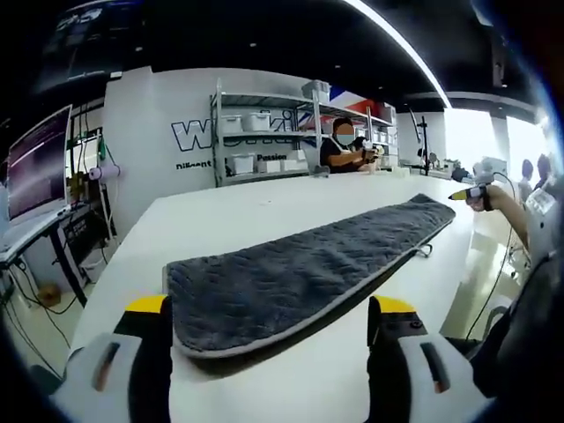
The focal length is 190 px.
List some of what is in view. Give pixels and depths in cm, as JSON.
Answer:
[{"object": "white desk", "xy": [256, 211], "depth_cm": 56.5}]

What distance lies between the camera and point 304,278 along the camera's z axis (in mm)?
212

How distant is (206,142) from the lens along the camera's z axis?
8.004ft

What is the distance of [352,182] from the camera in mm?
997

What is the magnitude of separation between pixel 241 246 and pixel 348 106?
15.138 ft

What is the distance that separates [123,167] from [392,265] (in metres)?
2.860

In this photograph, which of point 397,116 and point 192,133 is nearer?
point 192,133

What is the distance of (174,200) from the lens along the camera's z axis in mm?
872

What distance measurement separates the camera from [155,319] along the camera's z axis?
68mm

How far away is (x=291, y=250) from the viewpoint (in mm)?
282

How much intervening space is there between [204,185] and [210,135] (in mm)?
755

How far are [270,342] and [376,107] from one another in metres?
5.915

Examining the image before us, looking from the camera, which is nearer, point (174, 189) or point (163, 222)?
point (163, 222)

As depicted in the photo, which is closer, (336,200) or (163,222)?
(163,222)

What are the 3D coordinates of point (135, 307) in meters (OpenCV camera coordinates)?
(-0.082, 0.054, 0.072)

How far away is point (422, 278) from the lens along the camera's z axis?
0.194m

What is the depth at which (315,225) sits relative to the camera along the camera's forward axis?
426mm

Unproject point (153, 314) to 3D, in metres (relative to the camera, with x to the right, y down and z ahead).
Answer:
(-0.067, 0.054, 0.072)
